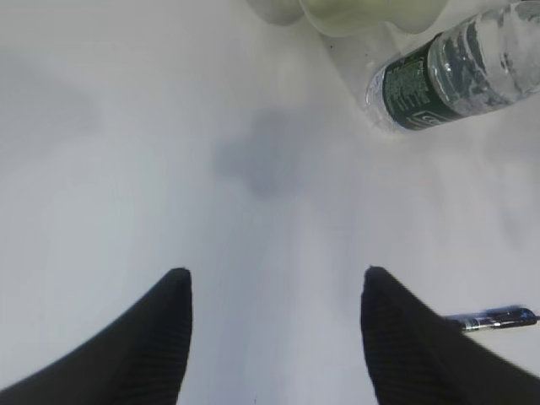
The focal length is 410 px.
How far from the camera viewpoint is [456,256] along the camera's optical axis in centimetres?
36.7

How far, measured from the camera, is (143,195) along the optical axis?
28.5 centimetres

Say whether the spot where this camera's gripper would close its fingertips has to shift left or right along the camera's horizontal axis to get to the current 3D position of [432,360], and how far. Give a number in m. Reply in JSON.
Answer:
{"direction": "right", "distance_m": 0.027}

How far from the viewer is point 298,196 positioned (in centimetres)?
32.1

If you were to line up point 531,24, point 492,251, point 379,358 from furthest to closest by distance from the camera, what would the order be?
1. point 492,251
2. point 531,24
3. point 379,358

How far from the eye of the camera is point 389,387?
0.322 feet

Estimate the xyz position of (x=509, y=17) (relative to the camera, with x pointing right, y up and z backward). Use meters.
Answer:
(0.134, 0.096, -0.234)

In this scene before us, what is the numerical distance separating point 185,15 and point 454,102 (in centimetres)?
19.5

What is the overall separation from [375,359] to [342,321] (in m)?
0.230

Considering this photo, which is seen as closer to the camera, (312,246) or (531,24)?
(531,24)

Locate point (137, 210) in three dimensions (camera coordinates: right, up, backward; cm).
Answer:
(-9.1, -1.4, -28.3)

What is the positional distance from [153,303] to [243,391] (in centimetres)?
23.7

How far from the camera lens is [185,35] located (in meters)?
0.301

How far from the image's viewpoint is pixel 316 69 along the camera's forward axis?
1.093 feet

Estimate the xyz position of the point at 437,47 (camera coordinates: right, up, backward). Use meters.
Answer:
(0.107, 0.091, -0.269)

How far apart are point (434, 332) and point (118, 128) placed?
0.821 feet

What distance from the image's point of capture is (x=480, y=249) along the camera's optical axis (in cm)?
37.5

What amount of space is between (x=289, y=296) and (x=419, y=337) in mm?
238

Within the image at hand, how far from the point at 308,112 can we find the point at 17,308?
9.44 inches

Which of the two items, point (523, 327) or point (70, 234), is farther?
point (523, 327)

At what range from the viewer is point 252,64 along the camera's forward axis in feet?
1.037

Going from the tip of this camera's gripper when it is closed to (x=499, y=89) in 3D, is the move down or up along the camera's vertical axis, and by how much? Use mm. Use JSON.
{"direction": "up", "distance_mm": 90}

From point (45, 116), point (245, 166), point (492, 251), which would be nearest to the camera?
point (45, 116)

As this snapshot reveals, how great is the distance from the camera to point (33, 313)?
0.854 ft

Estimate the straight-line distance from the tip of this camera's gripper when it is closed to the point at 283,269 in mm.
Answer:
196

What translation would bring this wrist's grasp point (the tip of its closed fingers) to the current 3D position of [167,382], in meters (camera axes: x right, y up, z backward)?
(-0.026, -0.013, 0.024)

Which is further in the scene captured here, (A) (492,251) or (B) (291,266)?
(A) (492,251)
